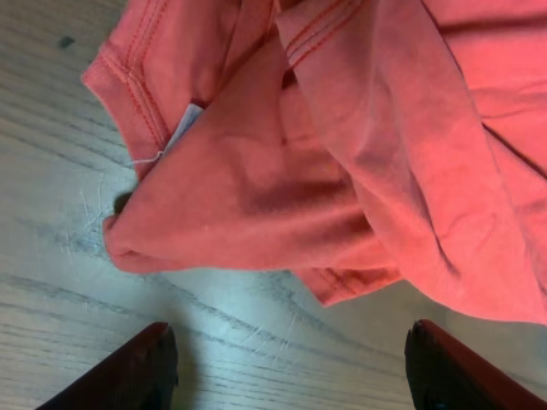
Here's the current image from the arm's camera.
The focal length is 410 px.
### depth from camera for the spot at (138, 96)
In mm, please. Use a full sentence.
The spot at (138, 96) lies at roughly 195 millimetres from the camera.

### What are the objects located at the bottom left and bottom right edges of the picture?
They are the dark fingertips of the gripper.

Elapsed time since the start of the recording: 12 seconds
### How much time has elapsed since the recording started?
The elapsed time since the start of the recording is 12 seconds.

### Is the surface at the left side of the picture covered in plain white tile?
No, it has a greyish-brown wood-grain appearance.

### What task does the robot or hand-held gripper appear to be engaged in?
It appears to be handling a crumpled garment, possibly in order to fold or straighten it.

### need distance point (30, 58) to the spot at (138, 96)
In mm, please. Use a full sentence.
The estimated distance from the spot at (138, 96) to point (30, 58) is 48 millimetres.

### How far into the scene is point (240, 336), counting from the camera (mm)? Use a full sentence.
The estimated depth of point (240, 336) from the camera is 251 millimetres.

### How far away does point (80, 165) sit from the point where this was shot (mm)? Use a full sentence.
In this image, the depth of point (80, 165) is roughly 205 millimetres.

